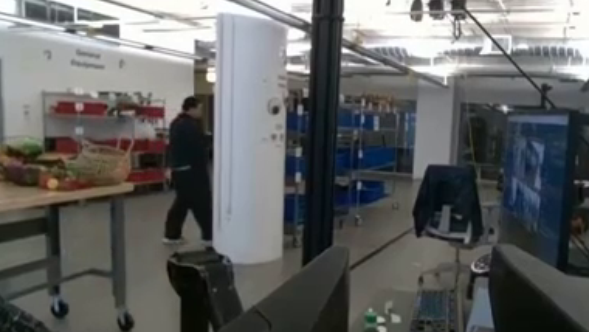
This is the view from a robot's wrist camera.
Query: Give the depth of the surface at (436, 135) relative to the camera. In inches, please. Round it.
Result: 205 inches
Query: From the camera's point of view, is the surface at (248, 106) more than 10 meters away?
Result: no
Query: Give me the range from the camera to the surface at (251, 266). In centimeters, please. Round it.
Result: 467 centimeters
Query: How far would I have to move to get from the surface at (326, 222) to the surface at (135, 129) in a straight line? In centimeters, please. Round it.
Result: 530 centimeters
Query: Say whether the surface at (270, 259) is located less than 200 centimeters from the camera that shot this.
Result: no
